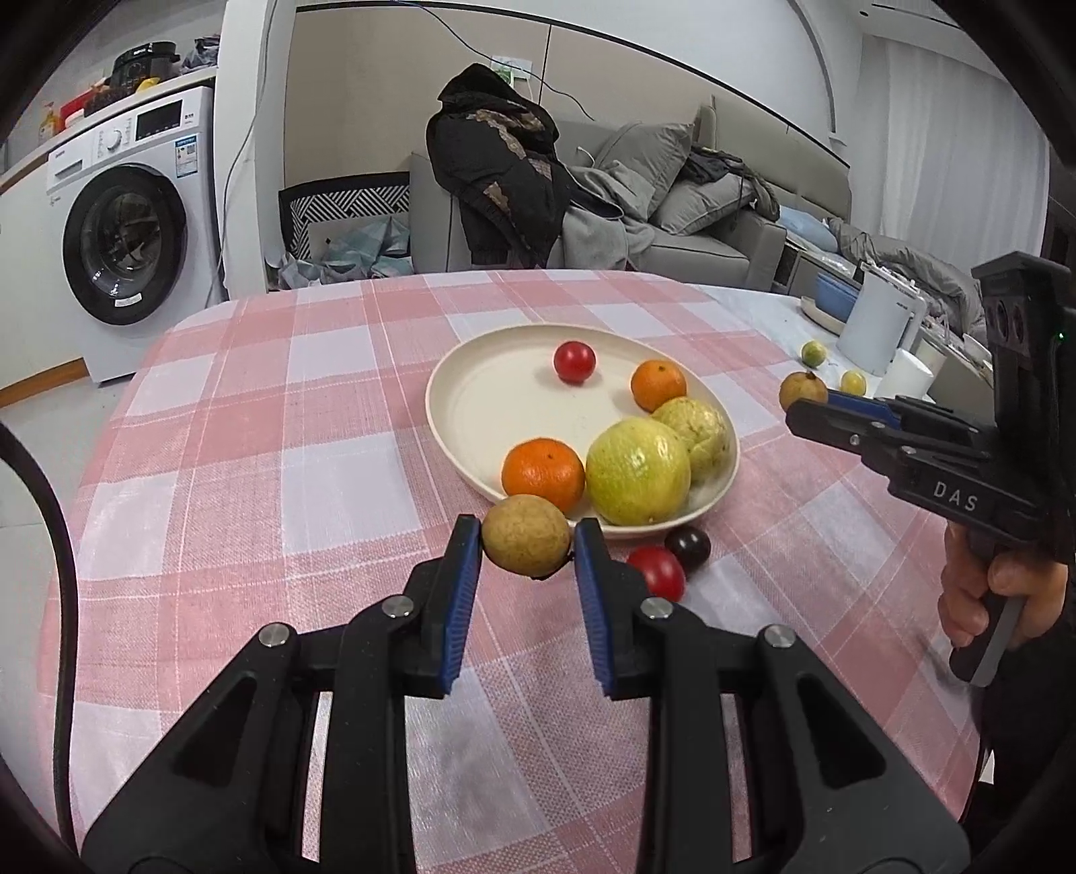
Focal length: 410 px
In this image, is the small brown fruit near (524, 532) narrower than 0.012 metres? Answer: No.
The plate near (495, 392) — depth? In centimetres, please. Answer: It's 28.0 centimetres away.
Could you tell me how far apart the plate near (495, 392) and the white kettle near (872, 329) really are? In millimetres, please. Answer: approx 887 millimetres
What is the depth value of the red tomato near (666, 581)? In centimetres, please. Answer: I'd estimate 16.0 centimetres.
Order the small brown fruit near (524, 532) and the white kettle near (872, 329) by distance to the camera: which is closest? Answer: The small brown fruit, it seems.
